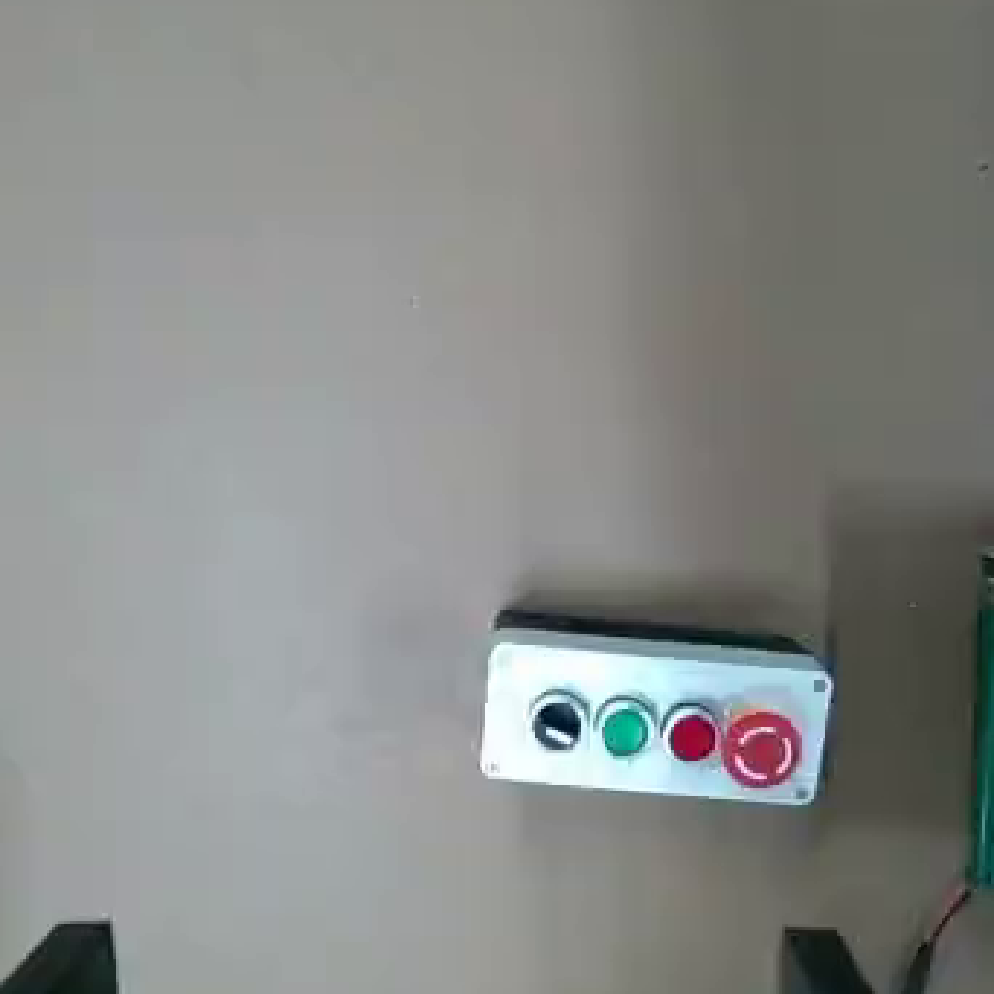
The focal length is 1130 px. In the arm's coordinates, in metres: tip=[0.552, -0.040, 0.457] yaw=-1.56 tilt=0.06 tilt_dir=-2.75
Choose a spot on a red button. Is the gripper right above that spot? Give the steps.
Red button: at (760, 739)
Going straight down, the gripper lands at: (495, 517)
Gap right in the image ≈ 0.129 m
Gap up in the image ≈ -0.098 m
Image right, in the arm's axes = (cos(yaw), sin(yaw)) = (cos(-1.56), sin(-1.56)) = (0.011, -1.000)
Image up, in the arm's axes = (-sin(yaw), cos(yaw)) = (1.000, 0.011)
Move = gap right × image right + gap up × image up = 0.129 × (0.011, -1.000) + (-0.098) × (1.000, 0.011) = (-0.097, -0.130) m
New position = tip + move = (0.552, -0.040) + (-0.097, -0.130) = (0.455, -0.170) m
Length of the move = √((-0.097)² + (-0.130)²) = 0.162 m
Lined up (within 0.02 m)? 0.162 ≥ 0.02, so no
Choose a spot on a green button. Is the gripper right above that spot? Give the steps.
Green button: at (623, 730)
Going straight down, the gripper lands at: (495, 517)
Gap right in the image ≈ 0.063 m
Gap up in the image ≈ -0.096 m
Image right, in the arm's axes = (cos(yaw), sin(yaw)) = (cos(-1.56), sin(-1.56)) = (0.011, -1.000)
Image up, in the arm's axes = (-sin(yaw), cos(yaw)) = (1.000, 0.011)
Move = gap right × image right + gap up × image up = 0.063 × (0.011, -1.000) + (-0.096) × (1.000, 0.011) = (-0.095, -0.064) m
New position = tip + move = (0.552, -0.040) + (-0.095, -0.064) = (0.457, -0.104) m
Length of the move = √((-0.095)² + (-0.064)²) = 0.115 m
Lined up (within 0.02 m)? 0.115 ≥ 0.02, so no
